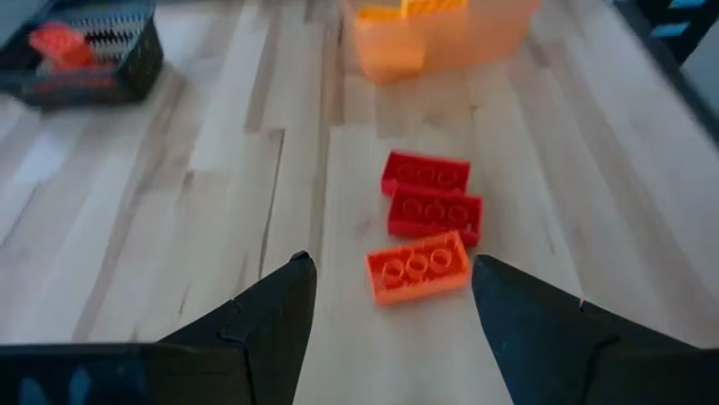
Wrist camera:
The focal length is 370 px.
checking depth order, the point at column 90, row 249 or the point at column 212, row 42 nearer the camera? the point at column 90, row 249
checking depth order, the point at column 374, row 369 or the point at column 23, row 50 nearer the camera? the point at column 374, row 369
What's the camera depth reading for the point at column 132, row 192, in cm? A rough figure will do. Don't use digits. thirty-two centimetres
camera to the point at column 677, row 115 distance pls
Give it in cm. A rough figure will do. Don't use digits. thirty-one centimetres
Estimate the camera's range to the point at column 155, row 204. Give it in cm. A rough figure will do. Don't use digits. thirty-one centimetres
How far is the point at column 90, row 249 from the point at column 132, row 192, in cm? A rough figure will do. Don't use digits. six centimetres
